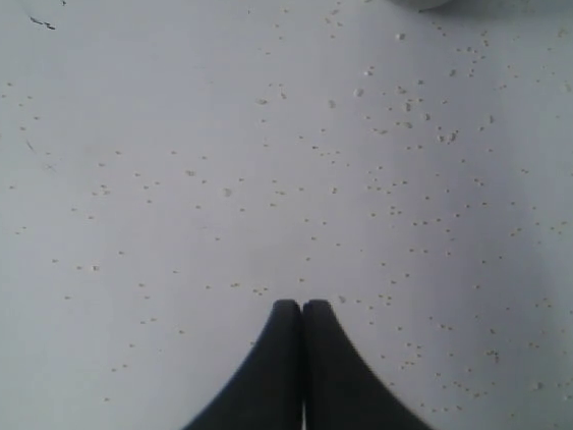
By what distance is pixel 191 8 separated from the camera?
0.295 meters

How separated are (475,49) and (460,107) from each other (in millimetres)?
39

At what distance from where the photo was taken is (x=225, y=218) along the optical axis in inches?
11.37

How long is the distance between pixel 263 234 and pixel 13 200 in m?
0.136

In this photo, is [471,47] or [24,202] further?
[471,47]

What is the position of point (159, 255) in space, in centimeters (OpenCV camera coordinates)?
(-7.1, 2.2, 28.3)

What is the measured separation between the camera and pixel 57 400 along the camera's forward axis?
27.2 cm

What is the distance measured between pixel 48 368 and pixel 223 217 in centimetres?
12.1

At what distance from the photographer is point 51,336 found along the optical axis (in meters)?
0.273

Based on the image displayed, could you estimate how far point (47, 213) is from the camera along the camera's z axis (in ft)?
0.911

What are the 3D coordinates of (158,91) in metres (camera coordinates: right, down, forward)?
(-0.074, -0.071, 0.289)

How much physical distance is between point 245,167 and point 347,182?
0.061m

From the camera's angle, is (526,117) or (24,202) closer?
(24,202)

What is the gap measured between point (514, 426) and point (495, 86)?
0.678 feet

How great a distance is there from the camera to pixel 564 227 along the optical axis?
1.031ft

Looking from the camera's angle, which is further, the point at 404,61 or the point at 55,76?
the point at 404,61

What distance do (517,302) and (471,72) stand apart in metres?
0.144

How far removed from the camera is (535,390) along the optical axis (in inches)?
11.98

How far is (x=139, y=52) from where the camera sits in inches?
11.40

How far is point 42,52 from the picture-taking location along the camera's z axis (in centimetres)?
28.3

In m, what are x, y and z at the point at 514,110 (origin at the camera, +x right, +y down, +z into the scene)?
(0.144, -0.066, 0.315)
